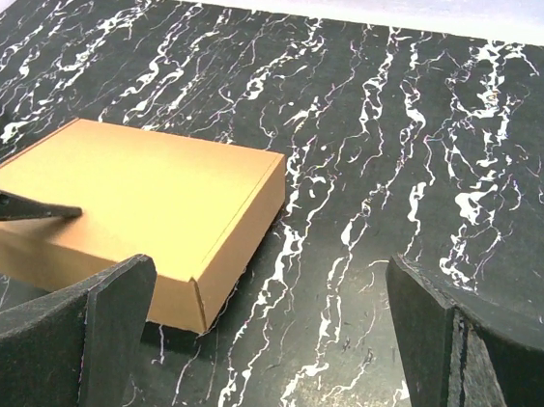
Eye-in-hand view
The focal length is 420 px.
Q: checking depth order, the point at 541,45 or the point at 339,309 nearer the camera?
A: point at 339,309
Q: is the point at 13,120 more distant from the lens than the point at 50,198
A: yes
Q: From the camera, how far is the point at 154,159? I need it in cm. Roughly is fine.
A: 42
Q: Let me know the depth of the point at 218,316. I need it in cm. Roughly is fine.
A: 40
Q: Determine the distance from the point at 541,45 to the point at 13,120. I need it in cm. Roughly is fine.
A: 74
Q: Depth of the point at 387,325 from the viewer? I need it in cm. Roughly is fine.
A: 37
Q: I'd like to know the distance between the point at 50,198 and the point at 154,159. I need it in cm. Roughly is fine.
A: 10
